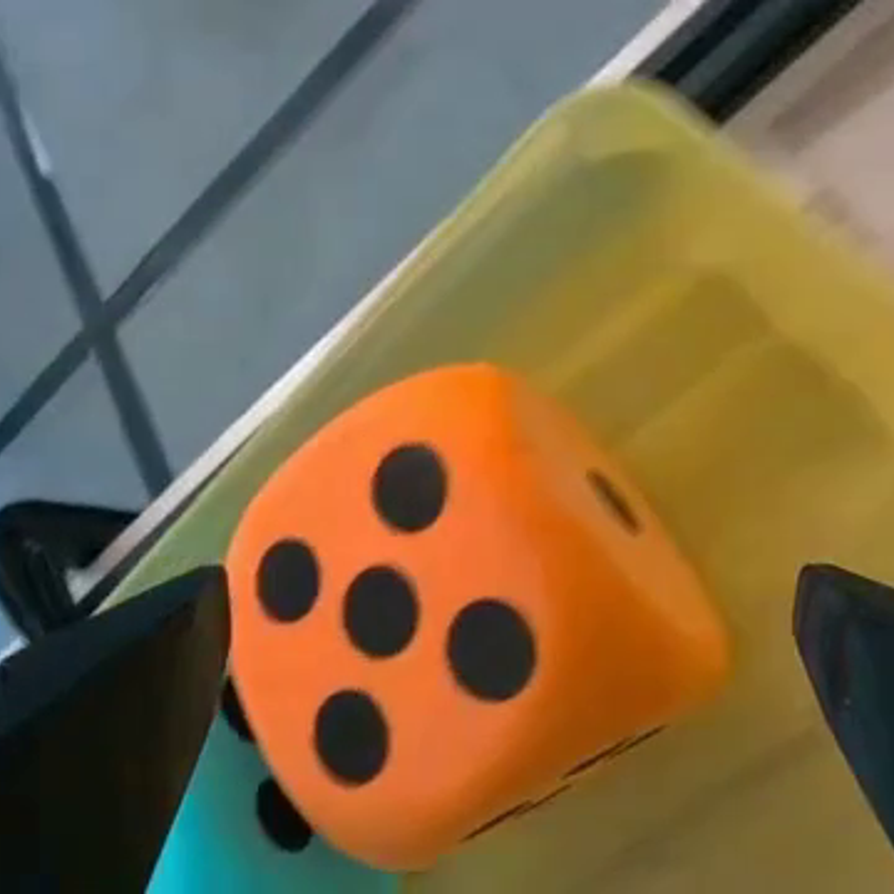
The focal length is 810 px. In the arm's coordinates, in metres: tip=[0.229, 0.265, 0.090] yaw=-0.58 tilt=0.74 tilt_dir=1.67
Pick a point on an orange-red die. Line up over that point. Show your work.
Orange-red die: at (438, 619)
Where the gripper would land: (576, 597)
Error right in the picture: about -0.024 m
Error up in the picture: about -0.004 m
Picture right, in the arm's axes = (cos(yaw), sin(yaw)) = (cos(-0.58), sin(-0.58)) = (0.836, -0.548)
Picture up, in the arm's axes = (-sin(yaw), cos(yaw)) = (0.548, 0.836)
Move = error right * picture right + error up * picture up = -0.024 * (0.836, -0.548) + (-0.004) * (0.548, 0.836) = (-0.022, 0.010) m
Target = tip + move = (0.229, 0.265) + (-0.022, 0.010) = (0.207, 0.275) m
Distance to move = sqrt((-0.022)^2 + 0.010^2) = 0.024 m
Lined up to begin with (within 0.02 m)? 0.024 >= 0.02, so no
